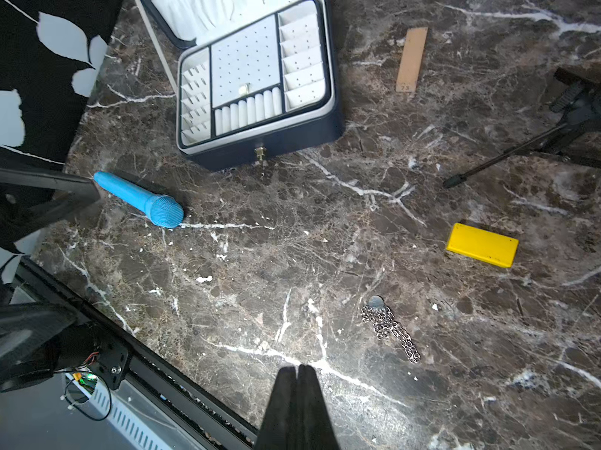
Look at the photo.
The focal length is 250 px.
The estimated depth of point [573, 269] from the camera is 26.0 cm.
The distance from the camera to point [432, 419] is 27.3 cm.
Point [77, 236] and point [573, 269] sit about 78.2 cm from each other.
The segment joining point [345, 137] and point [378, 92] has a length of 7.2 cm.
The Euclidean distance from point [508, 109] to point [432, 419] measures 33.8 cm.
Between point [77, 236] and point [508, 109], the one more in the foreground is point [508, 109].
